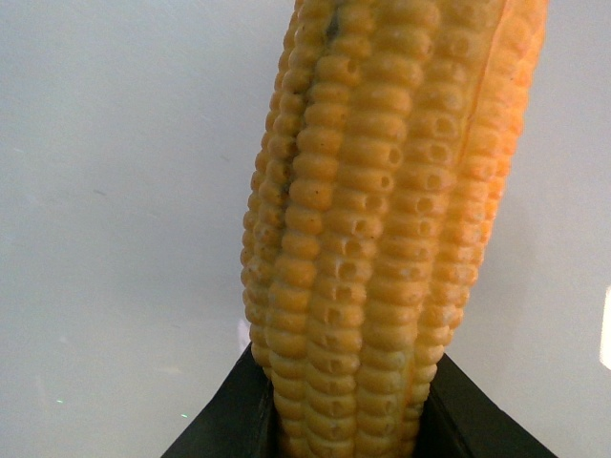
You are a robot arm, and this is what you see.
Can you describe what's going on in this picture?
An ear of yellow-orange corn fills the middle of the view, running from the top edge down to the bottom. Dark gripper fingers show at the bottom edge on either side of it. Behind it is a plain, pale grey surface with a few bright spots.
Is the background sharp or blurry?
Rather soft and blurry
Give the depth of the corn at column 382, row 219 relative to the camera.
Approx. 61 mm
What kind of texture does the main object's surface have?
Bumpy rows of dimpled kernels
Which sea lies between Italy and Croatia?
The Adriatic Sea lies between Italy and Croatia.
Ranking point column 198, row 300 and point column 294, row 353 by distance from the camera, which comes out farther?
Point column 198, row 300
